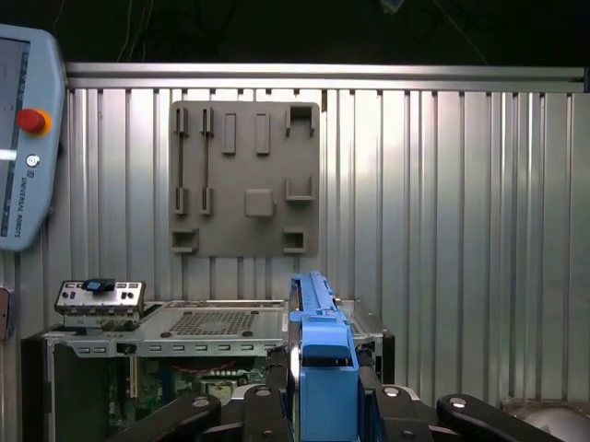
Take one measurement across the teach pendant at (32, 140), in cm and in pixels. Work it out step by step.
Actual span ≈ 28.0 cm
Edge pixels: (32, 29), (32, 241)
Span in the image = 241 − 29 = 212 px
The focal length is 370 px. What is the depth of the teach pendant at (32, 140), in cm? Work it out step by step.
Depth = focal length × actual span ÷ span in the image = 370 × 28.0 ÷ 212 = 48.9 cm
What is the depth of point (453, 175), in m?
0.524
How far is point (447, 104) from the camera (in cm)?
52.3
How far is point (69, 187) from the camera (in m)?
0.512
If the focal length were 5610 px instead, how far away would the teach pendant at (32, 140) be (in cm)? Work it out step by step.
Depth = focal length × actual span ÷ span in the image = 5610 × 28.0 ÷ 212 = 740.9 cm
